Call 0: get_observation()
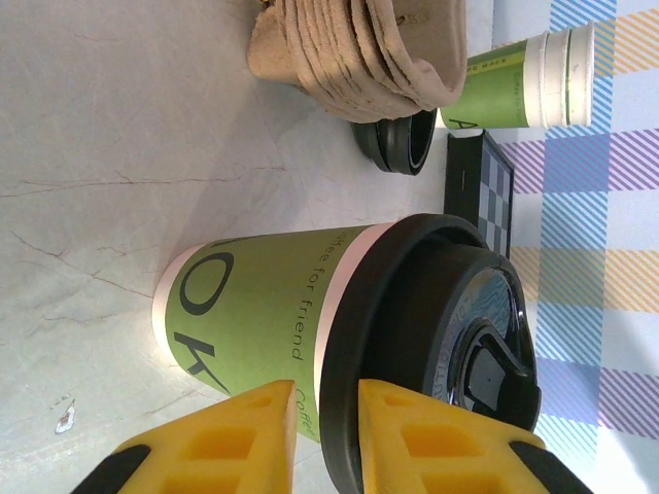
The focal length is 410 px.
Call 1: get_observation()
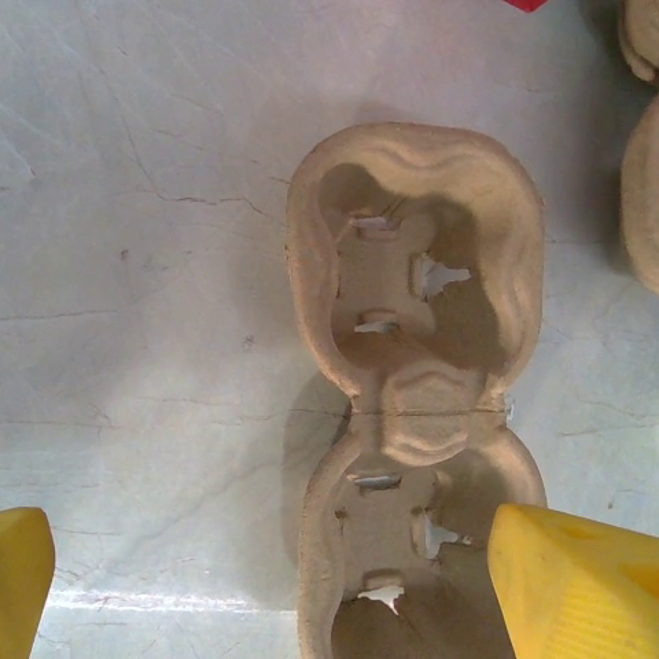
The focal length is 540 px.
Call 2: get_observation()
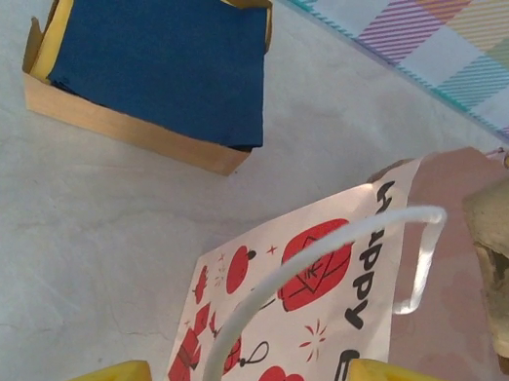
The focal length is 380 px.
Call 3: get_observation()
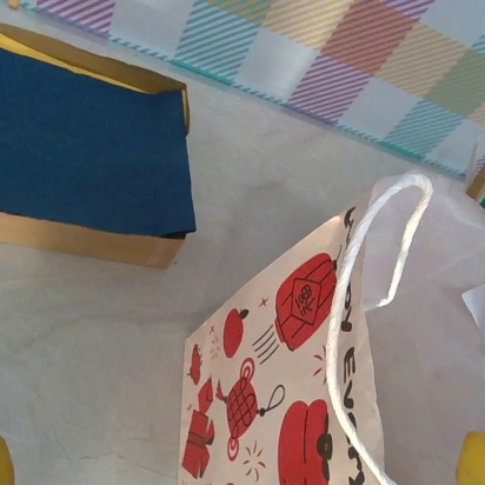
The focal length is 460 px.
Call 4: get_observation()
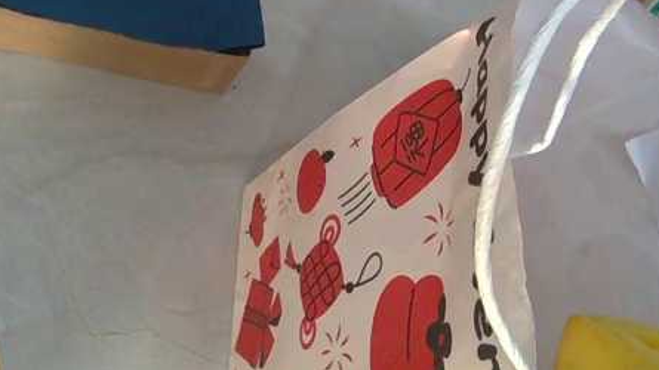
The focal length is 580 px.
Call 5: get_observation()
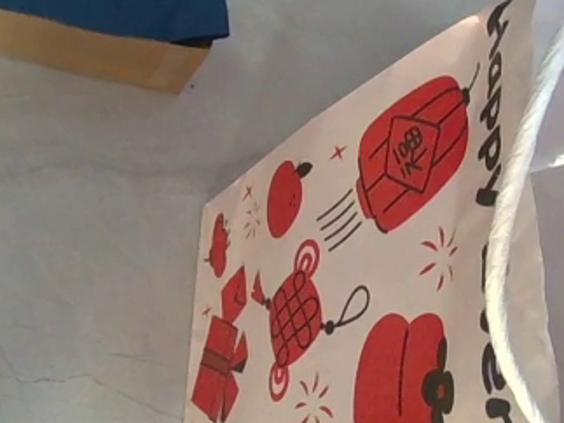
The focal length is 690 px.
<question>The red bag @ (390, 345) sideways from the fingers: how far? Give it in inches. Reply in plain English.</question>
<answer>Estimate: 2.0 in to the right.</answer>
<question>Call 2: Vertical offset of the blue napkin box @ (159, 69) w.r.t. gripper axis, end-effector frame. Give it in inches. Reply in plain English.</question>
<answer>A correction of 2.1 in up.</answer>
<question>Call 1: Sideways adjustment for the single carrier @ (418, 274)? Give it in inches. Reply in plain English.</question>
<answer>Around 2.7 in to the right.</answer>
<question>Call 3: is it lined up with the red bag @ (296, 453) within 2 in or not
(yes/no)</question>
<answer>No.</answer>
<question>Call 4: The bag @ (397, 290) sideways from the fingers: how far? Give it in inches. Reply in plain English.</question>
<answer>About 2.1 in to the right, I think.</answer>
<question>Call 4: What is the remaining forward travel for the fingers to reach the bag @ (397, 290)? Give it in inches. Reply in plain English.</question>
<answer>About 4.7 in along the axis.</answer>
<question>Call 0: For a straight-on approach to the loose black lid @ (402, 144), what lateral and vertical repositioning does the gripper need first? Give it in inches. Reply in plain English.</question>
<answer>You'd go 2.1 in to the right and 0.6 in up.</answer>
